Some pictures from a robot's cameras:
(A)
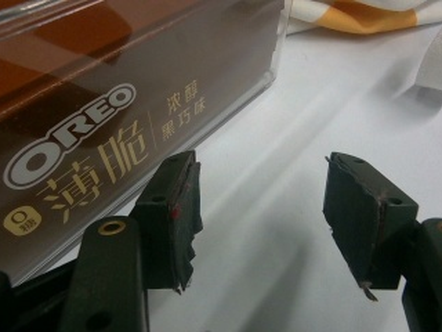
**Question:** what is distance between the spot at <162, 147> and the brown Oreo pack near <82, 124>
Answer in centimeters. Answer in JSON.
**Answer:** {"result_cm": 3.9}

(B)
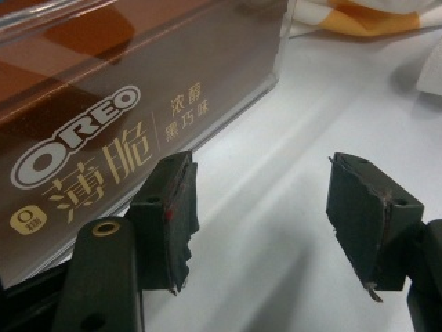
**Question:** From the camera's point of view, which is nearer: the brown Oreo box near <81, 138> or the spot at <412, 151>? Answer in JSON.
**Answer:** {"result": "brown Oreo box near <81, 138>"}

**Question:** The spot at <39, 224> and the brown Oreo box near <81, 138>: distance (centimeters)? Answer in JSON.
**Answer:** {"result_cm": 2.9}

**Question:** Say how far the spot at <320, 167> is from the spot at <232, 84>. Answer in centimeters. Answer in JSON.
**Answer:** {"result_cm": 5.7}

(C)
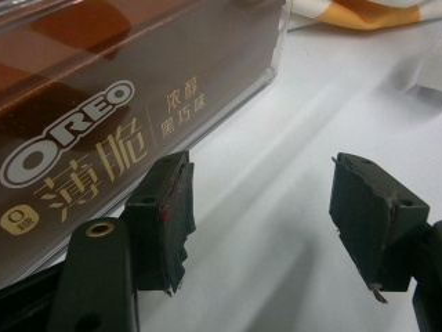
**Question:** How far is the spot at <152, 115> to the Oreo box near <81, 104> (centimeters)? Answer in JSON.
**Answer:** {"result_cm": 2.8}

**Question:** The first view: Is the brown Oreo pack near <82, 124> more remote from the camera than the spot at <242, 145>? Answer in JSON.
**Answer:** {"result": false}

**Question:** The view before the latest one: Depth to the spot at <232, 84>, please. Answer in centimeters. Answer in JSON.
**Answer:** {"result_cm": 13.6}

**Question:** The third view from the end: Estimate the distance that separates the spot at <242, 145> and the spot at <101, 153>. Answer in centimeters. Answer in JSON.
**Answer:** {"result_cm": 6.9}

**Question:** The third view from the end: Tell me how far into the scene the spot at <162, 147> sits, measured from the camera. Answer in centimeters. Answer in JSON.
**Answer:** {"result_cm": 12.0}

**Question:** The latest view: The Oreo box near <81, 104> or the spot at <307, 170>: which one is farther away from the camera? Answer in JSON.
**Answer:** {"result": "spot at <307, 170>"}

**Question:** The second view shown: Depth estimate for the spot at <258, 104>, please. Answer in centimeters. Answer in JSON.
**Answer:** {"result_cm": 16.3}

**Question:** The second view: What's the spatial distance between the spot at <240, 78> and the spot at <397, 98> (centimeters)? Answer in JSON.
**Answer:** {"result_cm": 9.8}

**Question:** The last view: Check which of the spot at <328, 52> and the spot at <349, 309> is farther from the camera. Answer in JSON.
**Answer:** {"result": "spot at <328, 52>"}

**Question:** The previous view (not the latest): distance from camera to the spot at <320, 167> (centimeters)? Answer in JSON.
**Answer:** {"result_cm": 14.0}

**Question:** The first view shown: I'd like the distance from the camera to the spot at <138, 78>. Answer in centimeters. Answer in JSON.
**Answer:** {"result_cm": 9.2}

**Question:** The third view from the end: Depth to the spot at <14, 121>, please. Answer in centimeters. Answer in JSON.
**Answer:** {"result_cm": 7.0}

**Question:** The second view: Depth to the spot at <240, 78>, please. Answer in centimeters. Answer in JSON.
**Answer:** {"result_cm": 13.8}

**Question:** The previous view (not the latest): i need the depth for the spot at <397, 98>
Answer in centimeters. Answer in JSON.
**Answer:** {"result_cm": 16.9}

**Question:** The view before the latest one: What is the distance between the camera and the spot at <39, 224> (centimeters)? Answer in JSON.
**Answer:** {"result_cm": 9.1}

